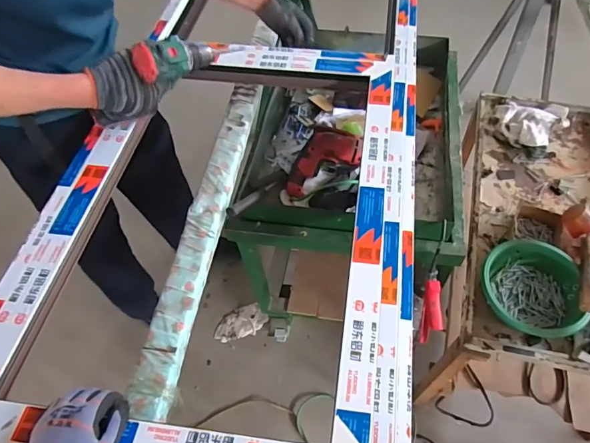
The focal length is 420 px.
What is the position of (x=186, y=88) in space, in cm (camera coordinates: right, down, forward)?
(-35.4, -43.7, 141.8)

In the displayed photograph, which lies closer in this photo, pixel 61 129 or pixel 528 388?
pixel 61 129

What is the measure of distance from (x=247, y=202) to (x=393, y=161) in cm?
30.1

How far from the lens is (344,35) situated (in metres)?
1.31

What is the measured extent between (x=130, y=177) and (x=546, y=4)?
5.694 feet

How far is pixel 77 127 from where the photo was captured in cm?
92.6

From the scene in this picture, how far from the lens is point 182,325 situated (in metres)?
0.69

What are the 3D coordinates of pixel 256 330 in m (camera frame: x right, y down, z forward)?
(-0.140, 0.403, 1.543)

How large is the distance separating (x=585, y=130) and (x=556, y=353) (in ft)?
2.39

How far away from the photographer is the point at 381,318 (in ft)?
1.97

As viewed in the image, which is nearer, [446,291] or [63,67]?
[63,67]

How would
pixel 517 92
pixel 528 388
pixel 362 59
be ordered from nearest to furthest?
pixel 362 59
pixel 528 388
pixel 517 92

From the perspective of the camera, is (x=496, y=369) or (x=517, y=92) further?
(x=517, y=92)

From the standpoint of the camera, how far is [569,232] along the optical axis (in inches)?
37.66

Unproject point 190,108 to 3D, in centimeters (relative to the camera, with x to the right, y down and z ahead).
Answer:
(-35.2, -37.9, 145.1)

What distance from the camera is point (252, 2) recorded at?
1.03 metres

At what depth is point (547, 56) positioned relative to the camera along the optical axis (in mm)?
1847

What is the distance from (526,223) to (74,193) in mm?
1007

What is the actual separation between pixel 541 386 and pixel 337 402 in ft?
2.92

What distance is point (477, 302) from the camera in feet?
2.93

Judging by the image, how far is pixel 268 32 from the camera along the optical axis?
1.17m

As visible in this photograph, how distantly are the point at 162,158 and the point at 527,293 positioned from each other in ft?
3.53

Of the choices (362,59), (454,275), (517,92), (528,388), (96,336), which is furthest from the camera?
(517,92)
